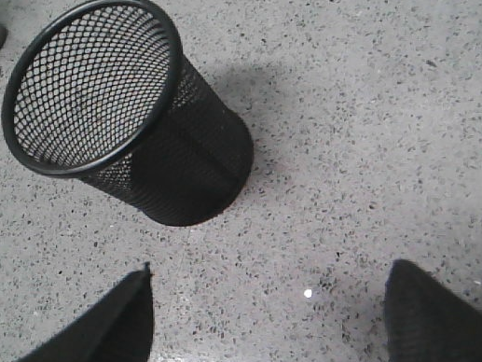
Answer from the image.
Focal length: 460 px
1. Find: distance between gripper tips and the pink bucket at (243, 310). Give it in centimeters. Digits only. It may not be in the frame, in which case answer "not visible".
not visible
2. Operator check: the bucket at (192, 167) left or right of TCP? It may not be in the frame, in which case answer "not visible".
left
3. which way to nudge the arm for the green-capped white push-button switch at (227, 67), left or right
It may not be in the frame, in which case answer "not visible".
not visible
